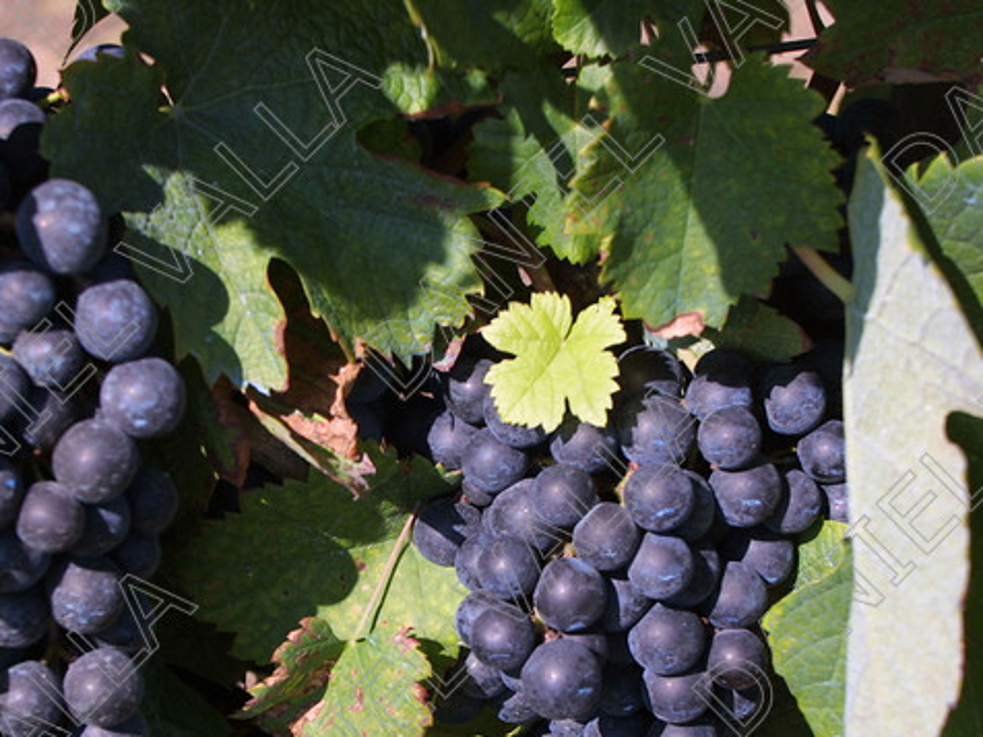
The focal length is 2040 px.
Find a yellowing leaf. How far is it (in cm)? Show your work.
Position in the image: (554, 360)
Edge pixels: (498, 411), (614, 304)
Size in the image = √((614 − 498)² + (411 − 304)²) = 158 px
Physical size ≈ 2.9 cm
Distance from the camera = focal length × physical size ÷ size in the image = 2040 × 2.9 ÷ 158 = 37.4 cm
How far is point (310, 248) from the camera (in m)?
0.370
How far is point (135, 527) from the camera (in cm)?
36.7
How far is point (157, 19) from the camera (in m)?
0.365
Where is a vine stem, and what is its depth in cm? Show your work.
Position in the image: (385, 579)
Edge pixels: (356, 641), (416, 508)
Size in the image = √((416 − 356)² + (641 − 508)²) = 146 px
Physical size ≈ 2.9 cm
Distance from the camera = focal length × physical size ÷ size in the image = 2040 × 2.9 ÷ 146 = 40.5 cm
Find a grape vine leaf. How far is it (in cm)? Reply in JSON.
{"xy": [899, 490], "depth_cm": 34.6}
